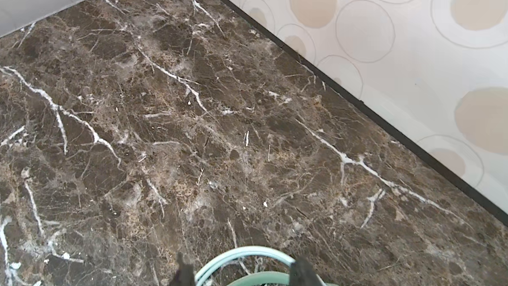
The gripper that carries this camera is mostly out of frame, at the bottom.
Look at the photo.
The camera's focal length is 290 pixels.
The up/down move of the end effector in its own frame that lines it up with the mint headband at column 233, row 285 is 213 mm down.
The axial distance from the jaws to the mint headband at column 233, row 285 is 139 mm.
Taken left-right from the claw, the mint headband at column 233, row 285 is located 8 mm to the left.
